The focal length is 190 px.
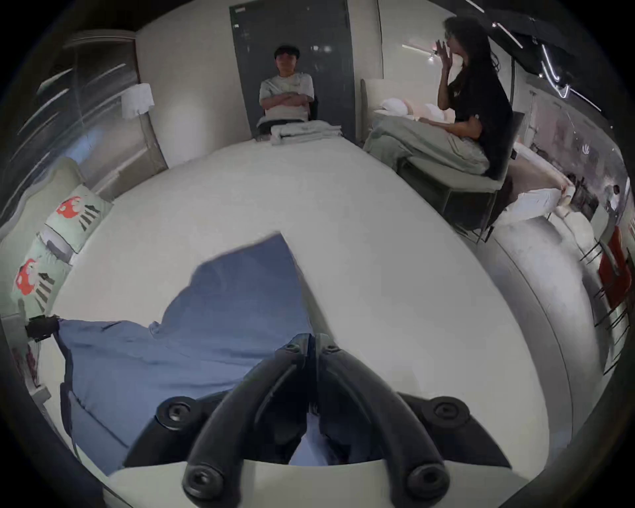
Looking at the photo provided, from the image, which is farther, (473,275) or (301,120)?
(301,120)

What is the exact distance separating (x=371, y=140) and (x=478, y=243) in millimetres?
934

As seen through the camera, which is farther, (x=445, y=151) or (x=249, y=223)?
(x=445, y=151)

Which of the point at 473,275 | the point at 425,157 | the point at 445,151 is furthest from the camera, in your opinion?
the point at 425,157

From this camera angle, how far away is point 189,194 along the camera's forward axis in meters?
0.469

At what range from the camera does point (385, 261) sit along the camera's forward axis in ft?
0.816

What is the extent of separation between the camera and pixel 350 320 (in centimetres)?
19.8

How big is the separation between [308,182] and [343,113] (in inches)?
97.85

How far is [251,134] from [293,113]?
4.188ft

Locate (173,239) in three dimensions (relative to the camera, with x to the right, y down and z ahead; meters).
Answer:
(-0.310, -0.033, 0.326)

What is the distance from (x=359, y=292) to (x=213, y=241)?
0.260m

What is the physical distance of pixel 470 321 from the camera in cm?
17.4

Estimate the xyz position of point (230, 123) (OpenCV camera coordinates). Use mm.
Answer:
(-1139, -1712, 1882)

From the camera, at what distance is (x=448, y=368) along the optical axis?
145 mm

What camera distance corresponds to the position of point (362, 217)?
0.316 m

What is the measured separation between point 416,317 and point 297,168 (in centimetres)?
45.9

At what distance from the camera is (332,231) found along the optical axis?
0.968 ft

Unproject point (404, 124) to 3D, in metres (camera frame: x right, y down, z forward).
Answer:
(0.408, -0.612, 0.680)

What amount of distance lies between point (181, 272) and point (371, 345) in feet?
0.998

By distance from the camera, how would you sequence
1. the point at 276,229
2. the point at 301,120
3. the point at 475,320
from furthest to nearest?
the point at 301,120, the point at 276,229, the point at 475,320

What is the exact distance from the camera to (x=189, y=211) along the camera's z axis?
39.6 cm

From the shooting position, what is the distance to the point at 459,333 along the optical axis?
16.8 cm

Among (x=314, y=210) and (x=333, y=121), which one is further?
(x=333, y=121)
